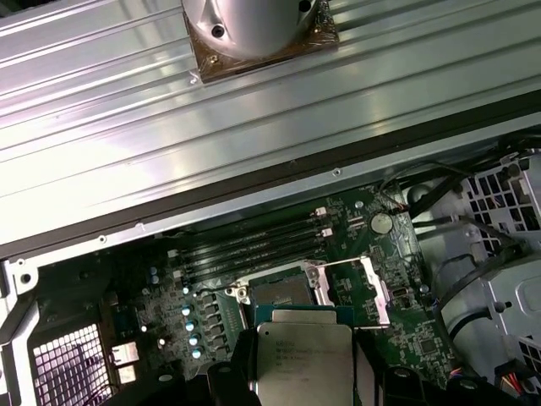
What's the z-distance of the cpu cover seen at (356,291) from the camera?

12.7 in

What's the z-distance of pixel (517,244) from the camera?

10.4 in

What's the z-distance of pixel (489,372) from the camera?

12.5 in

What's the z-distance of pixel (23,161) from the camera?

14.9 in

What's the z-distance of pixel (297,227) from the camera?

13.0 in

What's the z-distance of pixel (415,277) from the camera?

12.6 in

